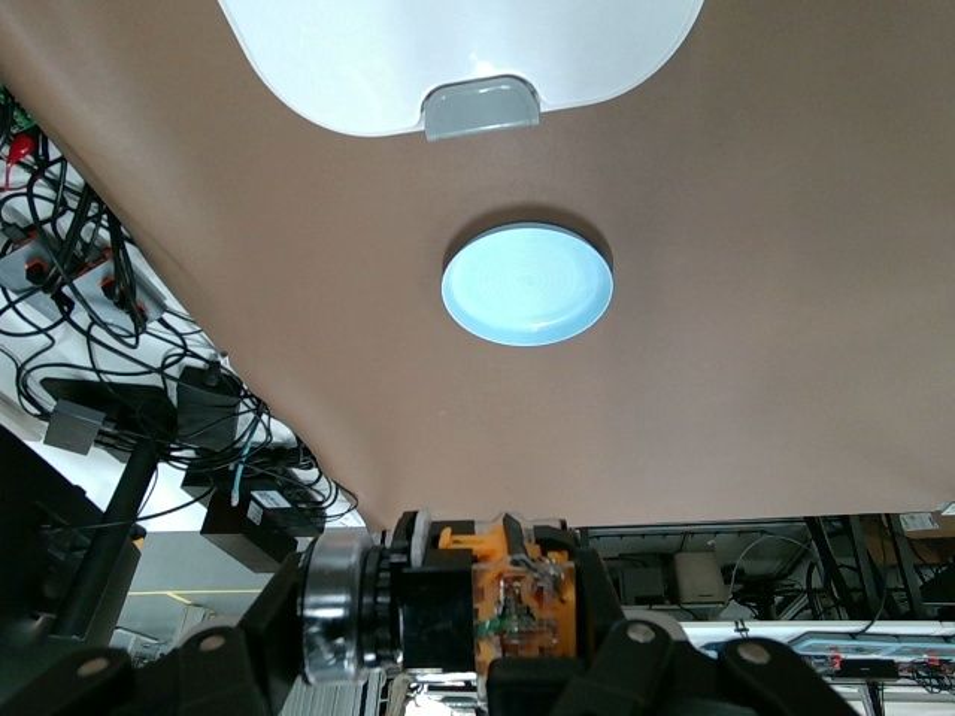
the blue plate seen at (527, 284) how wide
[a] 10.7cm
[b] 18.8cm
[b] 18.8cm
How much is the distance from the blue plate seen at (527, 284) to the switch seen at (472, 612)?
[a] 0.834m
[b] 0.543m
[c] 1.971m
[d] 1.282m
[b] 0.543m
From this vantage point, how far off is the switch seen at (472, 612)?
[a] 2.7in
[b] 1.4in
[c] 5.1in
[c] 5.1in
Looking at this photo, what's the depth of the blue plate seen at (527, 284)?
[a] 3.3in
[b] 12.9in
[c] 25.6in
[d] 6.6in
[c] 25.6in
